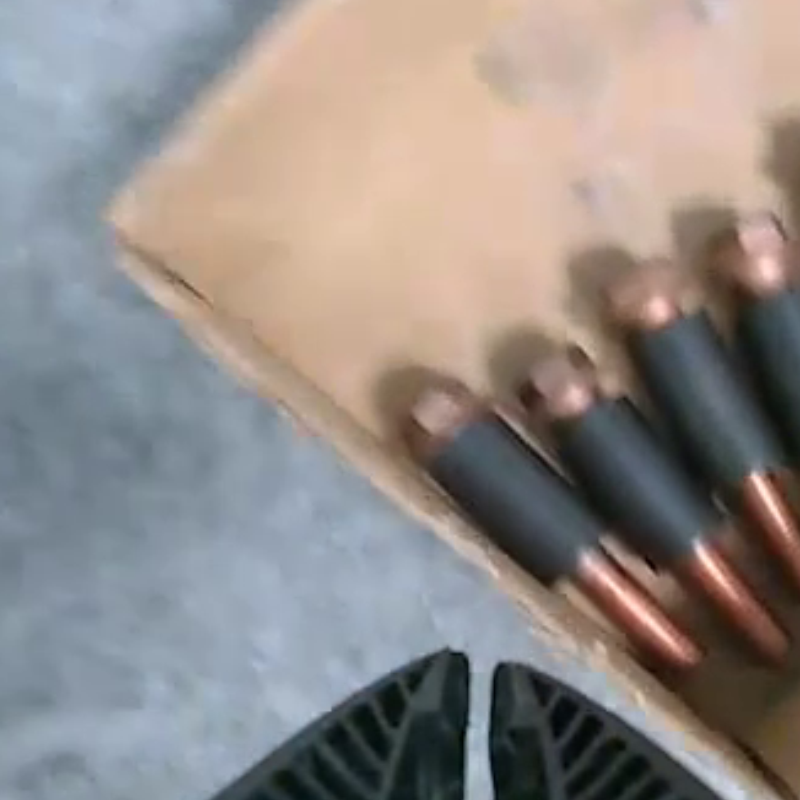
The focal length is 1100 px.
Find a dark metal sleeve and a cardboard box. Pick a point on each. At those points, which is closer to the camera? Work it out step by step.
Dark metal sleeve: pixel (634, 482), depth ≈ 21.7 cm
Cardboard box: pixel (531, 82), depth ≈ 24.3 cm
Comparison: 21.7 < 24.3
Answer: dark metal sleeve
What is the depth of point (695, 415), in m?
0.22
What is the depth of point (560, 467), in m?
0.23
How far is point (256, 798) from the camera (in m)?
0.10
